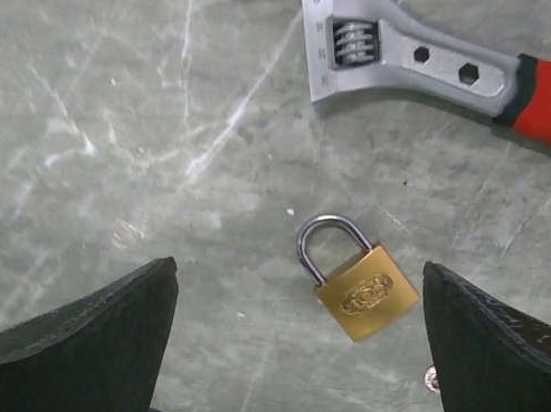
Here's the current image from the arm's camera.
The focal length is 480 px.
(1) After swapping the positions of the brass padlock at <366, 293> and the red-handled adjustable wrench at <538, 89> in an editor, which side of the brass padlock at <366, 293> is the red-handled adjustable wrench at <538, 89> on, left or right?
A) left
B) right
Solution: A
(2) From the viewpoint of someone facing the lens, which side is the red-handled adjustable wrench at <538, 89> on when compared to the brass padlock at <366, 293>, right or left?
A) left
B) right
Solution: A
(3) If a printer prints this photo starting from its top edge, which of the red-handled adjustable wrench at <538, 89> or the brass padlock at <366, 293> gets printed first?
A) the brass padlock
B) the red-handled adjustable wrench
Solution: B
